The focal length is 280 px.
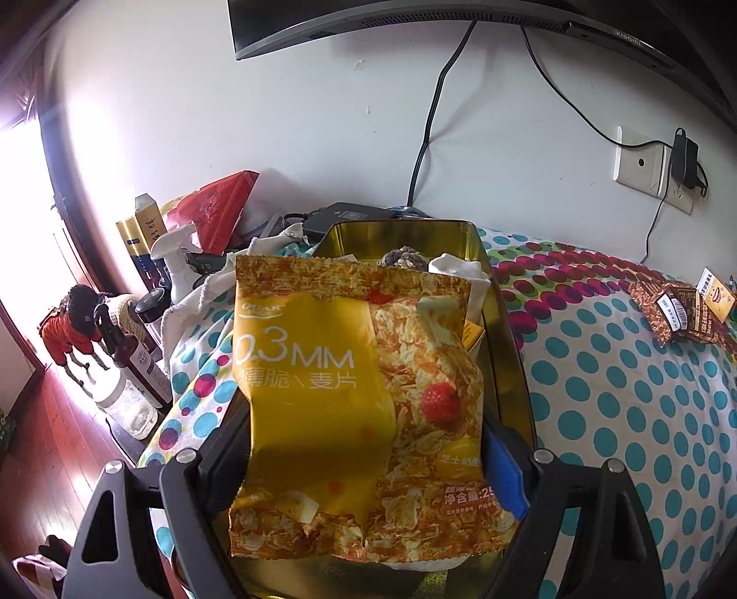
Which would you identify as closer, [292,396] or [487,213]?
[292,396]

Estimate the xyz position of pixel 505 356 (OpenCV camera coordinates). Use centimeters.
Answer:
(8.7, 2.4, 15.7)

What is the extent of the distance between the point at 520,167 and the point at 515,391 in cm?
32.5

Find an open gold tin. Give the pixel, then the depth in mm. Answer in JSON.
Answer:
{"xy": [504, 332], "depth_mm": 160}

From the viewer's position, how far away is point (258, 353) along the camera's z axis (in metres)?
0.085

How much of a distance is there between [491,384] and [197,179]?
694 millimetres

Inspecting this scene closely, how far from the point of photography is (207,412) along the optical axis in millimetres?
196

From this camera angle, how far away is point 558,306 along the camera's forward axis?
24.1cm

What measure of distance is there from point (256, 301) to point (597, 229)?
1.482ft

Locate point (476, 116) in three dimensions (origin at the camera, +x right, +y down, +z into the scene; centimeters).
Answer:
(14.9, -26.5, 28.3)

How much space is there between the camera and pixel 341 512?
7.7 cm

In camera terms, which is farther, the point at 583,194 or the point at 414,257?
the point at 583,194

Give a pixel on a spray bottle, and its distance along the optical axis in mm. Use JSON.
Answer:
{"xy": [177, 262], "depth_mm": 347}

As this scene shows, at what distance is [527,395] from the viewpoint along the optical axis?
0.117 meters

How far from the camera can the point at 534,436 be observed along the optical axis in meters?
0.104

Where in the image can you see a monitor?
(414, 18)

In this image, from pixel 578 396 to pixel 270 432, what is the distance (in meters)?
0.215

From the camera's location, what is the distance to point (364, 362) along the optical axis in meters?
0.091

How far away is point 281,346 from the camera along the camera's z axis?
0.289ft

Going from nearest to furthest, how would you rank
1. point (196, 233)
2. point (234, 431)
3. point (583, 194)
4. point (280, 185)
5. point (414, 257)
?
point (234, 431), point (414, 257), point (583, 194), point (196, 233), point (280, 185)

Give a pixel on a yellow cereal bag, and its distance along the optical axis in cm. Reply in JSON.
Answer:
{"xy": [349, 396], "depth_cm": 8.4}
